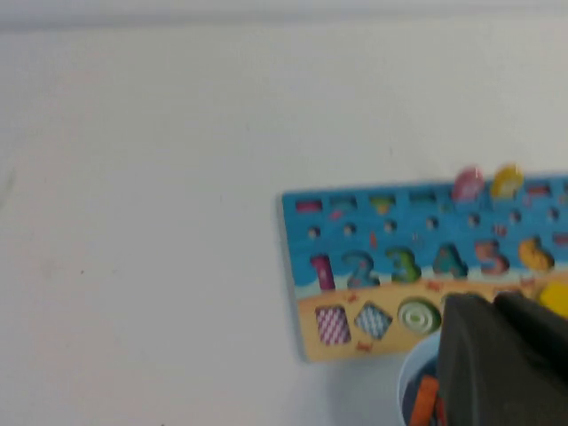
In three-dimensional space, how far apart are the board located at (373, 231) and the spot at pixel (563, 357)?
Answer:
38.4cm
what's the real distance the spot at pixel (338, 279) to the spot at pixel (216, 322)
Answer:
10.4cm
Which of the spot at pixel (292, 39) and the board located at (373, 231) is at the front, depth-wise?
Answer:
the board located at (373, 231)
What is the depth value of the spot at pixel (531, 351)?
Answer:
8.8cm
